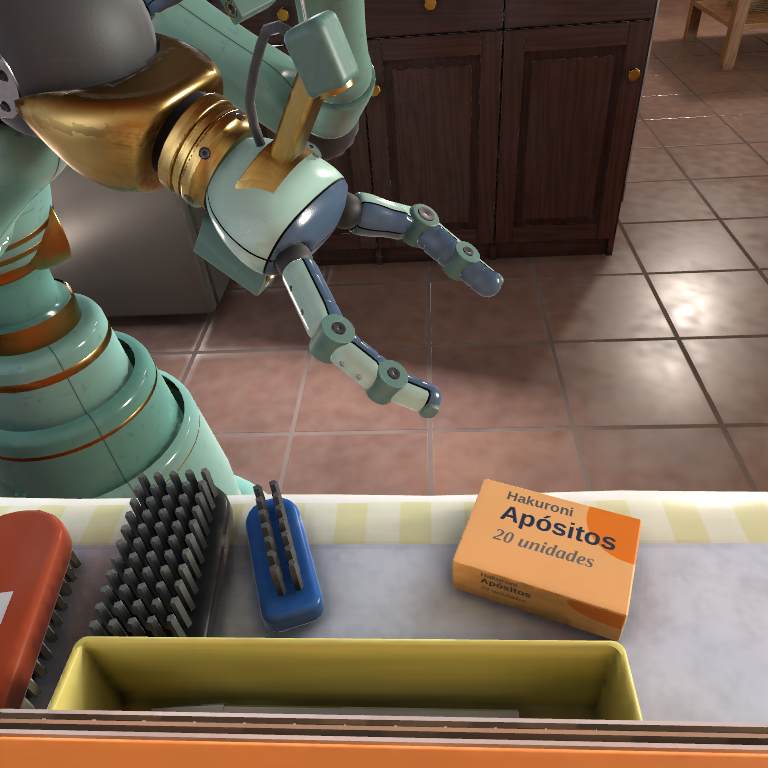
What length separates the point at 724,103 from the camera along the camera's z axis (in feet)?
10.08

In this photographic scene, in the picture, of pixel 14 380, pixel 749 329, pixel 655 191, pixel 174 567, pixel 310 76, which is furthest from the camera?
pixel 655 191

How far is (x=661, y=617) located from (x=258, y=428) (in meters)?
1.37

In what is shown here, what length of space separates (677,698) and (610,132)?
6.075 feet

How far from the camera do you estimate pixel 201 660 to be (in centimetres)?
24.1

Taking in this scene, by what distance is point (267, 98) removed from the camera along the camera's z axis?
2.117ft

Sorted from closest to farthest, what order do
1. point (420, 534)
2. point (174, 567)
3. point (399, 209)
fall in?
point (399, 209)
point (174, 567)
point (420, 534)

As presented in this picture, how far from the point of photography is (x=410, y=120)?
181.2 cm

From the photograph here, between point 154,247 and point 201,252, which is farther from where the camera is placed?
point 154,247

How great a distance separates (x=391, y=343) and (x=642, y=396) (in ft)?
2.22

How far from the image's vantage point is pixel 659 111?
3.06 m

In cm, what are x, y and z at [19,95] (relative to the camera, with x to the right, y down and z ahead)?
(-11.7, -9.3, 20.4)

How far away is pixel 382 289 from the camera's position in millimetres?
2027

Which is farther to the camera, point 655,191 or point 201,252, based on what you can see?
point 655,191

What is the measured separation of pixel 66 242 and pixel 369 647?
0.65 metres

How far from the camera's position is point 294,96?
0.19m

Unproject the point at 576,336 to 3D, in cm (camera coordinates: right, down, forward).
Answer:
(53.6, -13.2, 177.0)

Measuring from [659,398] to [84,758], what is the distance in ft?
5.33

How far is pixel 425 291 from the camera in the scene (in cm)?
200.0

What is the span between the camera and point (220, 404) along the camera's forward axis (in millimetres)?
1660

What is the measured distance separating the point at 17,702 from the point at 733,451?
1.49 meters

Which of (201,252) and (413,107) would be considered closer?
(201,252)

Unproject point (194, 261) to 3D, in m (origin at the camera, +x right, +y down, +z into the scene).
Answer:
(-0.536, -0.346, 1.798)
